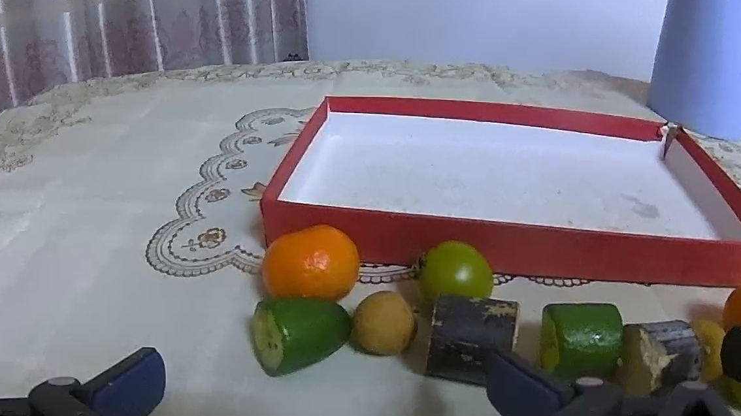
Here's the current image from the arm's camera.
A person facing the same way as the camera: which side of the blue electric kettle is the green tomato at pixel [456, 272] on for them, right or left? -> left
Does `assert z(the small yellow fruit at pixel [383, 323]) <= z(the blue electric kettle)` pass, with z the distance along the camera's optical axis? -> yes
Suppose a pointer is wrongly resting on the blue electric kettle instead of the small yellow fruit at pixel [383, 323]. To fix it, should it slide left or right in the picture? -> left
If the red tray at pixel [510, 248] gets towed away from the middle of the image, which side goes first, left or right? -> right
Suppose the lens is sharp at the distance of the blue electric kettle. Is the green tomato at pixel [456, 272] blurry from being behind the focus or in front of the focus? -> in front of the focus
